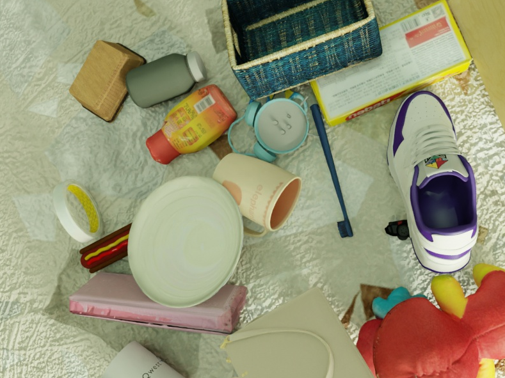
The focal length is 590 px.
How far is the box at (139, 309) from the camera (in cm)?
81.6
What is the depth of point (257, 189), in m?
0.760
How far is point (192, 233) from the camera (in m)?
0.766
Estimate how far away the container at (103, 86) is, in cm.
86.6
